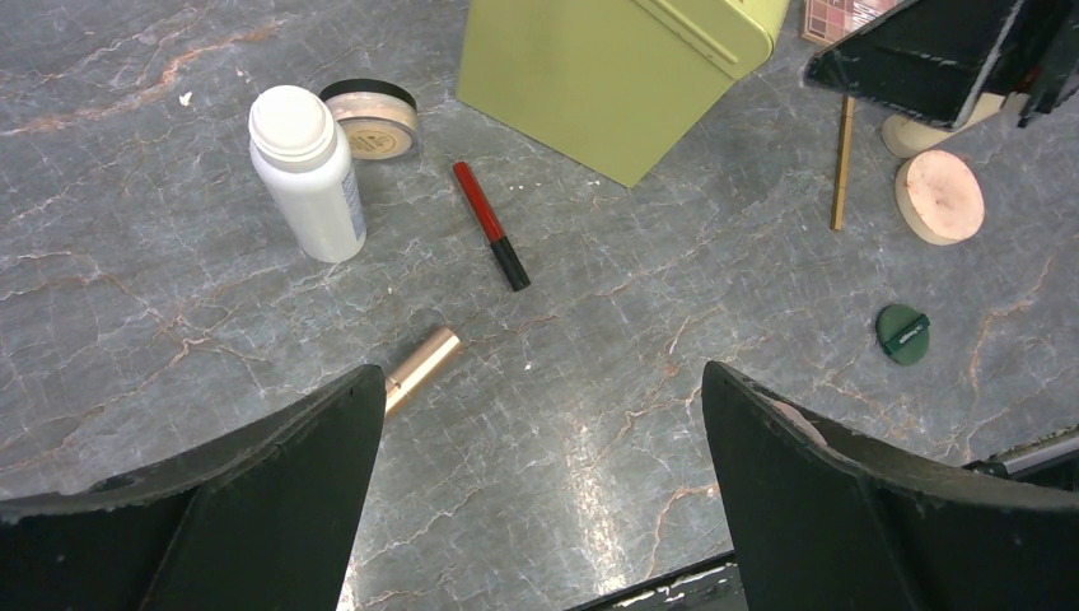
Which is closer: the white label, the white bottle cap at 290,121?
the white bottle cap
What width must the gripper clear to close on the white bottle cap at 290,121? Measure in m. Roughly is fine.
0.03 metres
